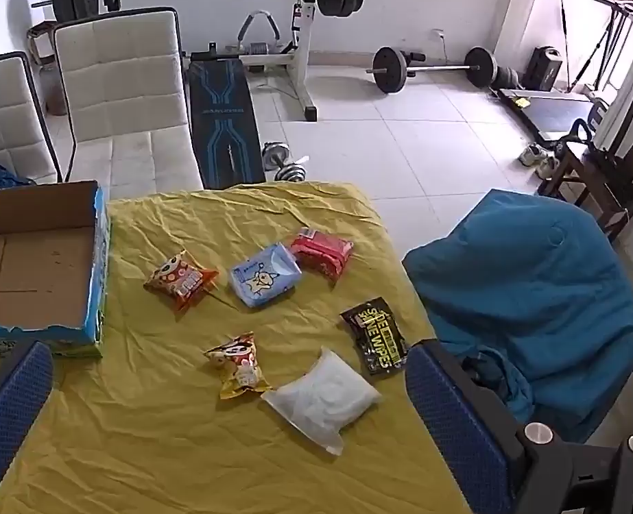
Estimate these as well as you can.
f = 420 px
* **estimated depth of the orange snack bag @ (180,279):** 0.583 metres
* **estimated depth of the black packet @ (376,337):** 0.593 metres
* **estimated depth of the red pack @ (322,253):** 0.654 metres
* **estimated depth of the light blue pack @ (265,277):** 0.611 metres
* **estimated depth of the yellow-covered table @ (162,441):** 0.475 metres
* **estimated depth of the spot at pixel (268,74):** 2.262 metres
